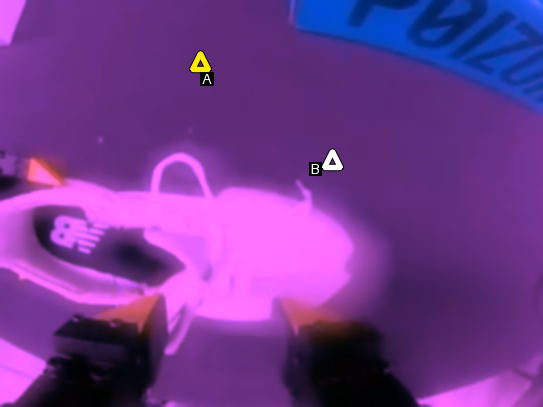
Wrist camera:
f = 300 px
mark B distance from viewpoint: 26.7 cm.
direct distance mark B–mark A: 15.3 cm.
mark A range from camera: 25.5 cm.
